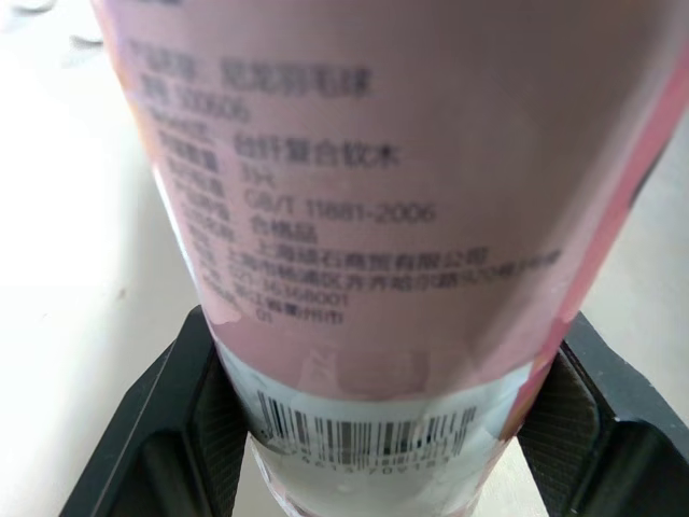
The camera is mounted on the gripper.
How far does the camera sit from point (486, 428)?
It's about 6 centimeters away.

How far into the scene is point (367, 499), counting from the camera?
Maybe 6 centimeters.

Which one is more in the foreground, point (215, 59) or point (385, 483)?
Point (215, 59).

